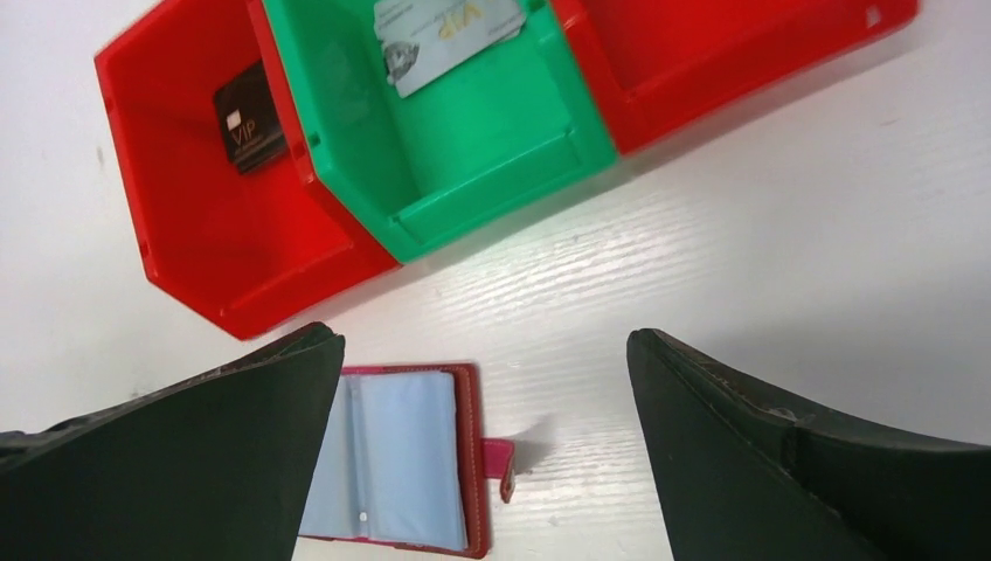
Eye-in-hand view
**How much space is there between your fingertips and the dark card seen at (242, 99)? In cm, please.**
27.0 centimeters

